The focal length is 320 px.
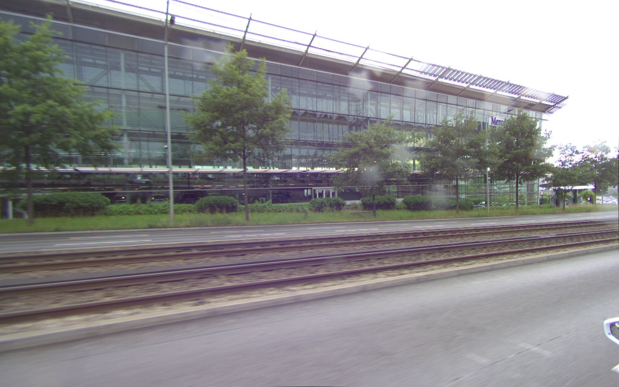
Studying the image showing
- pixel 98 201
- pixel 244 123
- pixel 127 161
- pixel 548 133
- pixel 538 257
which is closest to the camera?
pixel 538 257

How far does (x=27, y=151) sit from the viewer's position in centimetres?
1680

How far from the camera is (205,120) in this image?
19.3 m

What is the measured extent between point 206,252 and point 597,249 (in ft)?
36.8

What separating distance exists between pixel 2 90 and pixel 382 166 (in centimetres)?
2290

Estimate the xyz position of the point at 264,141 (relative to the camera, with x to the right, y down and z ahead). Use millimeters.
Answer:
(-3190, -3556, 21419)

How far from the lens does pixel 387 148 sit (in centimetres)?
2522

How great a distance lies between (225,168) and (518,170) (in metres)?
35.8

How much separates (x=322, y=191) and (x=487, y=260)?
115 feet

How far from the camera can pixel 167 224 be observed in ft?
62.8

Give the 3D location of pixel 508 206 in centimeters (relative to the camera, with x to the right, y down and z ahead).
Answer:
(2600, 131, 4192)

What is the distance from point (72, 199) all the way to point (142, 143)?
10213mm

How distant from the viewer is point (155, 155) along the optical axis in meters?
32.5

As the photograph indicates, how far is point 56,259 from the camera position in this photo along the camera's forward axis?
25.7ft

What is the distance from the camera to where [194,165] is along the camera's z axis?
103ft

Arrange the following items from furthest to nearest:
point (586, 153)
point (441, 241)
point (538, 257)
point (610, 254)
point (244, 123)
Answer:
1. point (586, 153)
2. point (244, 123)
3. point (441, 241)
4. point (610, 254)
5. point (538, 257)

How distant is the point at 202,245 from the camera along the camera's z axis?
979 centimetres

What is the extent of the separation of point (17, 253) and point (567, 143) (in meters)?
59.7

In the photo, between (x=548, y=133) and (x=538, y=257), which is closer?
(x=538, y=257)

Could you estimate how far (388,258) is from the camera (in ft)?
27.2

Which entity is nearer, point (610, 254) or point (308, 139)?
point (610, 254)

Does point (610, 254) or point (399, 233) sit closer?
point (610, 254)

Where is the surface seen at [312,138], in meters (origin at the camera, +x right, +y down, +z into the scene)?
(0.03, -7.10, 40.67)
